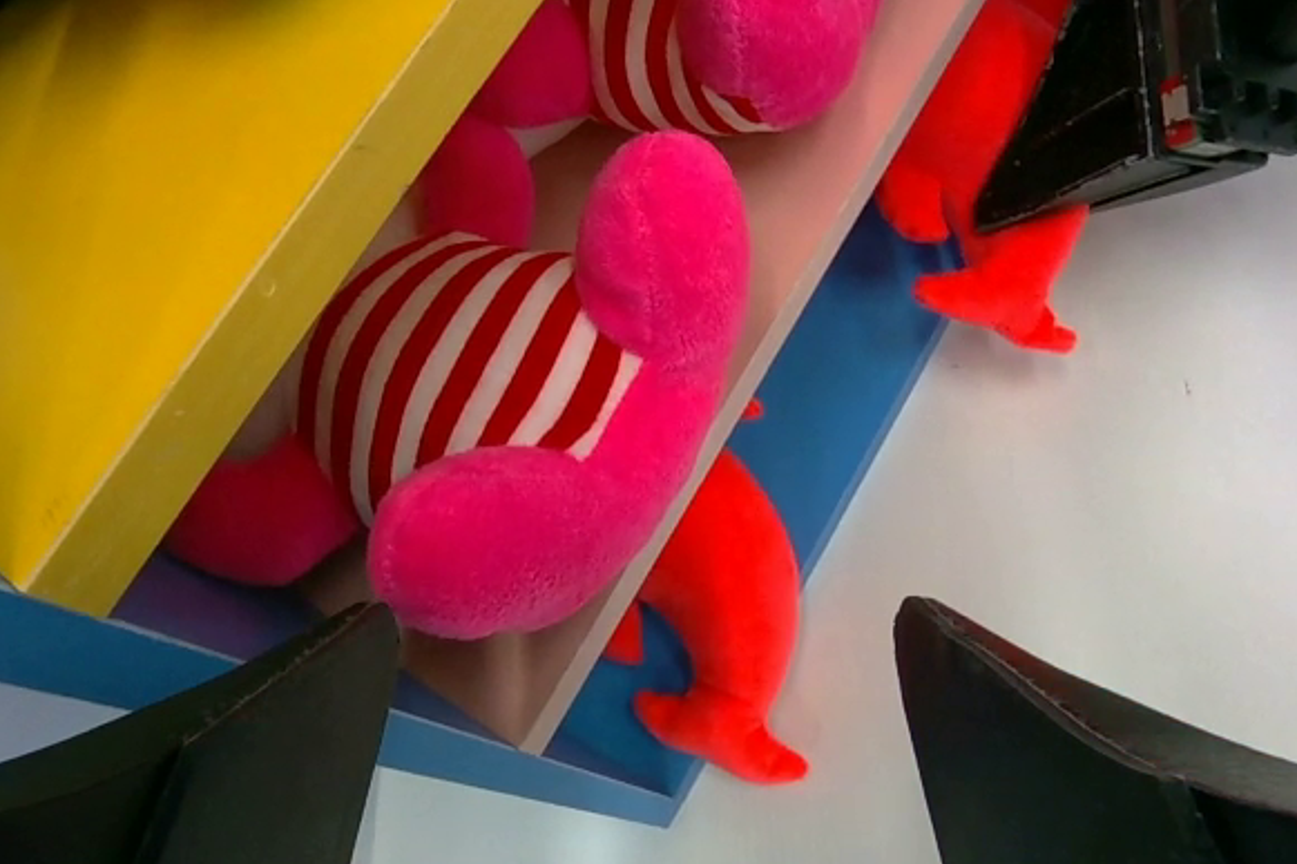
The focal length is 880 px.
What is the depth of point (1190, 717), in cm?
29.0
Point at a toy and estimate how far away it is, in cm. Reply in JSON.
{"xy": [507, 407], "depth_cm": 17.8}
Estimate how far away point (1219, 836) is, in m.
0.065
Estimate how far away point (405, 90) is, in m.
0.118
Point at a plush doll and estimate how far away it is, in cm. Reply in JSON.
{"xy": [974, 108], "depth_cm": 31.3}
